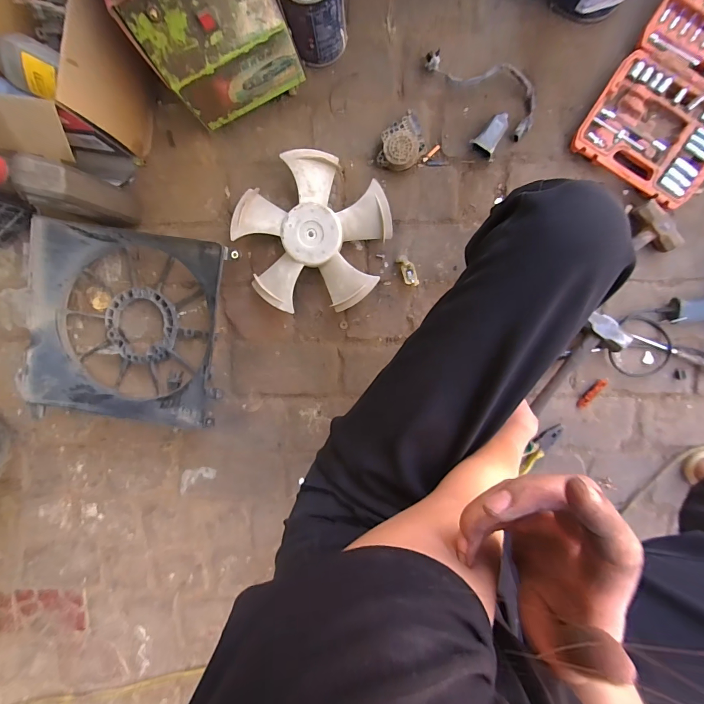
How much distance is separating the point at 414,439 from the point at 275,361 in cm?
48.3

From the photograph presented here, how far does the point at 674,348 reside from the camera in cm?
71.0

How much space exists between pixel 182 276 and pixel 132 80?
1.183 ft

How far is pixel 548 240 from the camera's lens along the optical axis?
0.27m

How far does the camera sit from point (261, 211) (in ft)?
2.28

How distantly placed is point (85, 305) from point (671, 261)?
47.91 inches

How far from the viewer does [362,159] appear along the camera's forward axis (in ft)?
2.35

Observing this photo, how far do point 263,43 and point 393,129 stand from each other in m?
0.26

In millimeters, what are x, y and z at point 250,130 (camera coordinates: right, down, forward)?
(-206, -447, 715)

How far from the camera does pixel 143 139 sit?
28.30 inches

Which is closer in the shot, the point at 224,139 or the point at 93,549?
the point at 224,139

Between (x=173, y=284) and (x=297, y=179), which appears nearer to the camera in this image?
(x=297, y=179)

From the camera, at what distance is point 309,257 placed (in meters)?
0.69

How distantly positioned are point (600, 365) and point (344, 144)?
2.264 feet

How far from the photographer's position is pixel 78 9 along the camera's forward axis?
544mm

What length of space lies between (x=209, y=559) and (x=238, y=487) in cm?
20.1

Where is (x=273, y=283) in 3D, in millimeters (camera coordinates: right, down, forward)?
(-157, -137, 709)

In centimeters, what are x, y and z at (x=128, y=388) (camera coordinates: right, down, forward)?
(-50.8, 8.4, 80.4)

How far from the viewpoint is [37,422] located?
2.670 feet

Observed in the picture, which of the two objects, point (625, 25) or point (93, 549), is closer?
point (625, 25)

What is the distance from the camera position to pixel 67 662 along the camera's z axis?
87.7 centimetres
